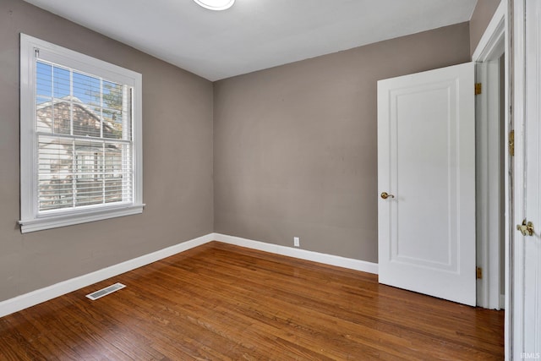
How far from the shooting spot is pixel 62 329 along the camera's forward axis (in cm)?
194

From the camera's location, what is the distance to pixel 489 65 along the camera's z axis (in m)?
2.17

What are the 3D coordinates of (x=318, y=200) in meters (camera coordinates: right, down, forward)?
(0.63, 0.27, 3.29)

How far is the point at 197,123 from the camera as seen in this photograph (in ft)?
12.9

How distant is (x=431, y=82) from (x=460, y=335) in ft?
7.05

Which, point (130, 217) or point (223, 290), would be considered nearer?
point (223, 290)

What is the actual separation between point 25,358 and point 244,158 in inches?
118

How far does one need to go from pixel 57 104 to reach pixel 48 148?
44 centimetres

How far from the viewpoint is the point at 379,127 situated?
2.64 m

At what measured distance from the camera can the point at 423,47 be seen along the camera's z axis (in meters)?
2.65

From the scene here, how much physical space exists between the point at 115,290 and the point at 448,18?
4284 mm

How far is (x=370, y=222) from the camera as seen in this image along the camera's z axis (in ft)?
9.66

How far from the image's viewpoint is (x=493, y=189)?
2150mm

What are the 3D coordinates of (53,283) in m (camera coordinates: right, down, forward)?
(-2.10, 1.00, 2.40)

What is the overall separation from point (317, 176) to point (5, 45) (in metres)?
3.27

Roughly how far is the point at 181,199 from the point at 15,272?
6.13 feet

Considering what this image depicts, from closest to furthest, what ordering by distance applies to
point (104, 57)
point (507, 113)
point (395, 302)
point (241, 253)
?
point (507, 113) < point (395, 302) < point (104, 57) < point (241, 253)

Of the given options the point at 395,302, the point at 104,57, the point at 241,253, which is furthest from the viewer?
the point at 241,253

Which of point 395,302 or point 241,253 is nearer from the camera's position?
point 395,302

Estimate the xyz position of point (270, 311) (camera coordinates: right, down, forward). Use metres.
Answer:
(0.00, 1.15, 2.18)

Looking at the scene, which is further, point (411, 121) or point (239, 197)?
point (239, 197)

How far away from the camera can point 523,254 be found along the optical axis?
49.4 inches

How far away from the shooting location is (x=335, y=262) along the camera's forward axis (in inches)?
125
